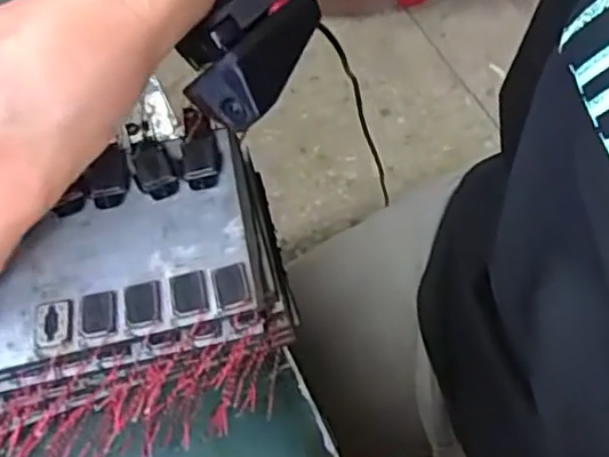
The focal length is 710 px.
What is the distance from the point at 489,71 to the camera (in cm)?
120.4

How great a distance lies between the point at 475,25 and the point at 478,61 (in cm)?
7.3

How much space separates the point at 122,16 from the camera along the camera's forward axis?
0.230m

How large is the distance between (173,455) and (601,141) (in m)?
0.220

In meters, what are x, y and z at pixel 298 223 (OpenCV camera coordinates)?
(-0.004, -0.011, 1.139)

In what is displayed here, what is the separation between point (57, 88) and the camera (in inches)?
8.88

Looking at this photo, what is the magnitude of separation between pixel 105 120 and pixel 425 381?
0.298 meters

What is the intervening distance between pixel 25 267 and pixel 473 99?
1.015 meters

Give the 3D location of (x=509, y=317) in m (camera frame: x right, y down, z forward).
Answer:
(0.093, 0.039, 0.315)

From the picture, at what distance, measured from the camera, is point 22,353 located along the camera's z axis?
10.70 inches

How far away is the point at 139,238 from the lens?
0.287 metres

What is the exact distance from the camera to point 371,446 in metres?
0.512

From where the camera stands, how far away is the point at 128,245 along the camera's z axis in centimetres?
28.6

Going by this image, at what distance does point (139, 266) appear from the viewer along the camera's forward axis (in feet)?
0.924

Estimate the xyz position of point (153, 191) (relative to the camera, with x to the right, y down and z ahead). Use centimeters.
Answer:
(-5.8, -1.6, 29.0)

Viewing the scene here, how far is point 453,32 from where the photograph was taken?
1.235 metres
